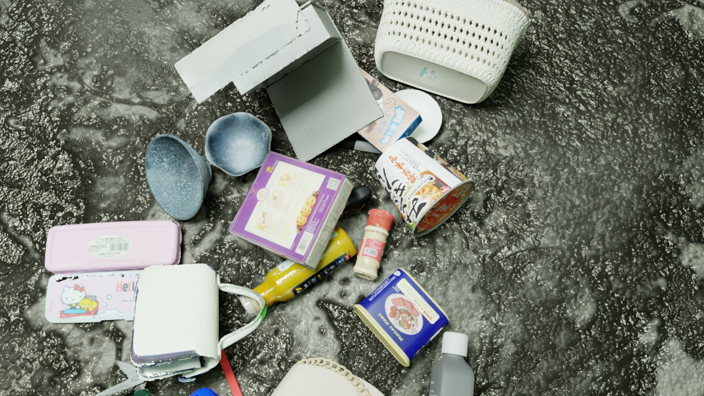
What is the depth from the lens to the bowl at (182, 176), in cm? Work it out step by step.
Opposite edges: (177, 137), (177, 219)
Physical size across the view ≈ 13.1 cm
Size in pixels = 219 − 137 = 82 px
Focal length ≈ 500 px
Depth = focal length × physical size / size in pixels = 500 × 13.1 / 82 = 79.9 cm
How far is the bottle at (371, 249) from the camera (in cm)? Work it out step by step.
Opposite edges: (382, 209), (362, 278)
Physical size across the view ≈ 11.3 cm
Size in pixels = √((382 − 362)² + (278 − 209)²) = 72 px
Depth = focal length × physical size / size in pixels = 500 × 11.3 / 72 = 78.5 cm
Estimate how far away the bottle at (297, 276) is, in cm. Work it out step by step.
Opposite edges: (245, 308), (350, 238)
Physical size across the view ≈ 19.3 cm
Size in pixels = √((350 − 245)² + (308 − 238)²) = 126 px
Depth = focal length × physical size / size in pixels = 500 × 19.3 / 126 = 76.6 cm
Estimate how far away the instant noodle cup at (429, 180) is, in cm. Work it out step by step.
Opposite edges: (385, 150), (451, 215)
Physical size across the view ≈ 14.7 cm
Size in pixels = √((451 − 385)² + (215 − 150)²) = 93 px
Depth = focal length × physical size / size in pixels = 500 × 14.7 / 93 = 79.0 cm
